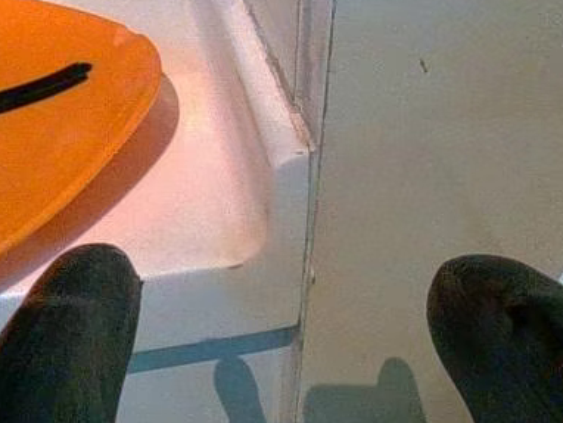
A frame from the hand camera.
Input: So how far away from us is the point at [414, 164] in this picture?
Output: 15.6 cm
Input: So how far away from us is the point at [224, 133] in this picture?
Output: 19.6 cm
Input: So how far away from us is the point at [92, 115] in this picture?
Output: 19.2 cm
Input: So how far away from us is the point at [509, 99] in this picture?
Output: 14.8 cm
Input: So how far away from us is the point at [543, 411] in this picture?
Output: 7.2 cm
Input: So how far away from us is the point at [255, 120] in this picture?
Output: 16.3 cm
